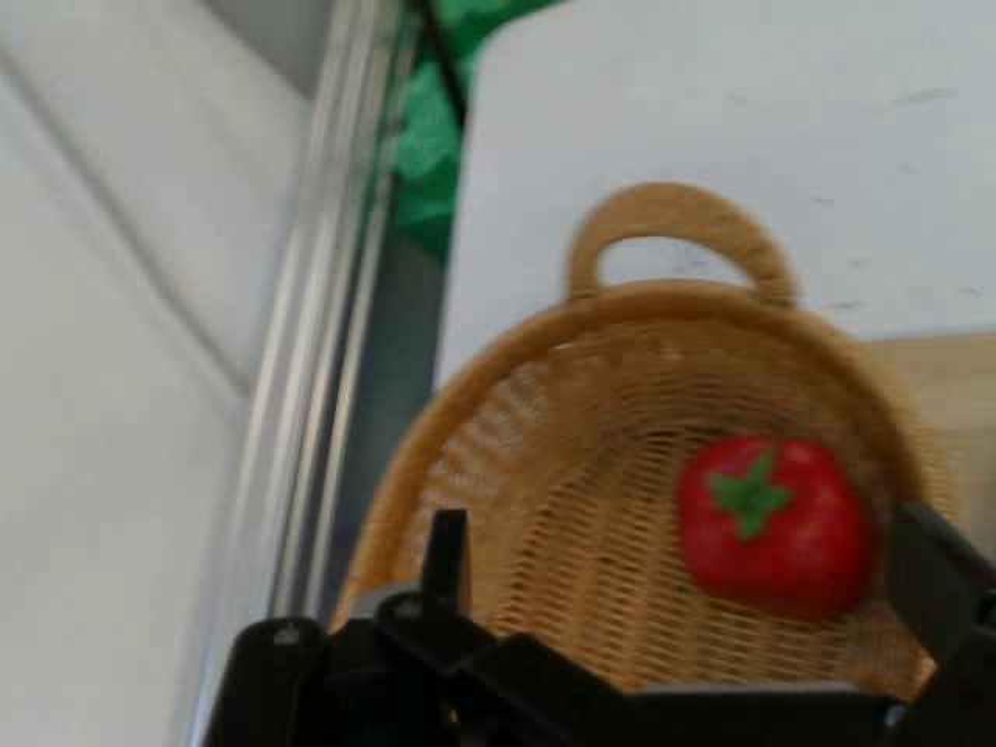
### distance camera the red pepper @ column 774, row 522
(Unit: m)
0.374

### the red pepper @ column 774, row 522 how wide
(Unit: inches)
3.1

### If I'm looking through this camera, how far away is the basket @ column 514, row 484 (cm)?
50.5

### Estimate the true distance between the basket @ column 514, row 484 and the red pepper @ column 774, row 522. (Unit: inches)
6.5

